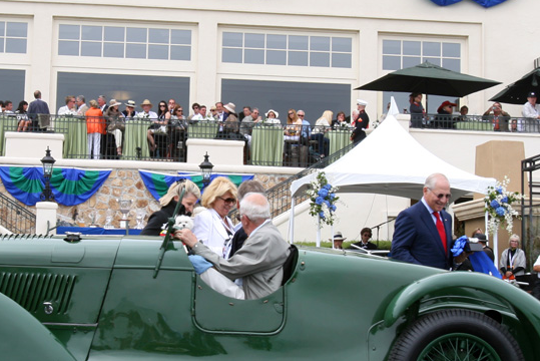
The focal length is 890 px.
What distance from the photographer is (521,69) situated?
26407 mm

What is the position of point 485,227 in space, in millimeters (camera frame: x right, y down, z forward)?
(4008, 870, 17062)

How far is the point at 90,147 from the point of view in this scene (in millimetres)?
20606

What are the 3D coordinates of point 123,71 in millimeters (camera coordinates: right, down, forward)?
(-4148, -3083, 25129)

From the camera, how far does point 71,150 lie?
20774mm

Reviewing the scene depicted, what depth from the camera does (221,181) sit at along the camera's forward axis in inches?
281

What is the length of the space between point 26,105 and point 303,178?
363 inches

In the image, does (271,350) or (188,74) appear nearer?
(271,350)

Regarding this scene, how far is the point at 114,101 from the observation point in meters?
22.7

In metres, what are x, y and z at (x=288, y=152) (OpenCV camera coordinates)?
(0.42, -0.65, 21.24)

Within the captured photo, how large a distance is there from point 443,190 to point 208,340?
2136mm

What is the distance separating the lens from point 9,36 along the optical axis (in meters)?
24.8

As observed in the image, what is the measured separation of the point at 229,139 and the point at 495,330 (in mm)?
15785

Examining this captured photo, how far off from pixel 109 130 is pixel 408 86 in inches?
278

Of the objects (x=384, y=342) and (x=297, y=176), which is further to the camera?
(x=297, y=176)

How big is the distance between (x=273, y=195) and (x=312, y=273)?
14269mm

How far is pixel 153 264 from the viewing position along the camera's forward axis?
18.2ft

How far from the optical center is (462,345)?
5513mm

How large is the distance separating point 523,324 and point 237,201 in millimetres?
2499

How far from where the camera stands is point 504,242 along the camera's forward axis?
17968 millimetres

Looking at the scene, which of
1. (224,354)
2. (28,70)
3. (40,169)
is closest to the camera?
(224,354)

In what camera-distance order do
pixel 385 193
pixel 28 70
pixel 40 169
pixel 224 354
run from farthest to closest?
pixel 28 70 → pixel 40 169 → pixel 385 193 → pixel 224 354
